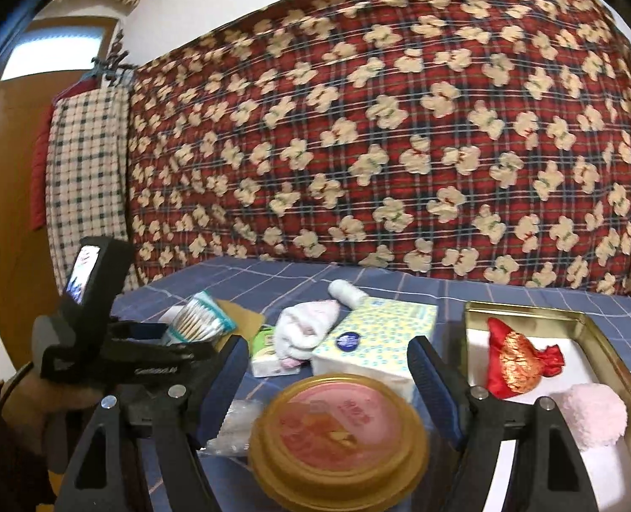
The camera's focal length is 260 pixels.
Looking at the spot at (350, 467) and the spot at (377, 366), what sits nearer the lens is the spot at (350, 467).
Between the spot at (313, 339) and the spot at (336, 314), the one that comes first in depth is the spot at (313, 339).
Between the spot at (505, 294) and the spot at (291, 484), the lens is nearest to the spot at (291, 484).
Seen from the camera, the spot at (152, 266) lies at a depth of 34.8 inches.
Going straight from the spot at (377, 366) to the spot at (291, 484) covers 4.5 inches.
